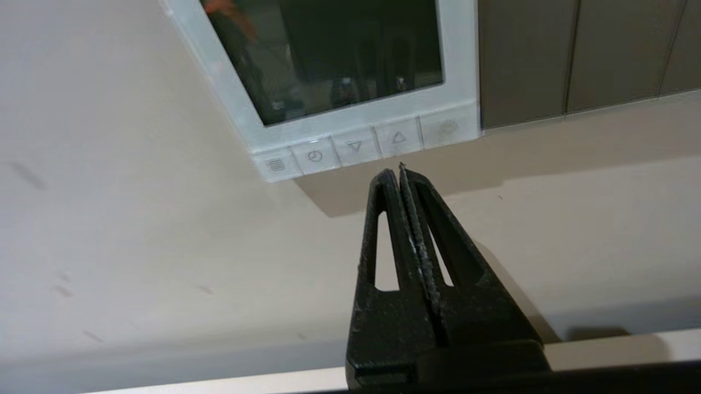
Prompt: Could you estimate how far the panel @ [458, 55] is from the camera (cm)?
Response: 10.6 centimeters

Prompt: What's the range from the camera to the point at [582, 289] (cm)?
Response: 22.9 centimeters

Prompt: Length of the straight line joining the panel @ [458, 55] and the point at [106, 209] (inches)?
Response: 7.0 inches

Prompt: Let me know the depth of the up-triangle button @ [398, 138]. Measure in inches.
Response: 5.0 inches

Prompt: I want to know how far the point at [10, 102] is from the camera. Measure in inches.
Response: 5.3 inches

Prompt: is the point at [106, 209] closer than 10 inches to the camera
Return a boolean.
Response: True

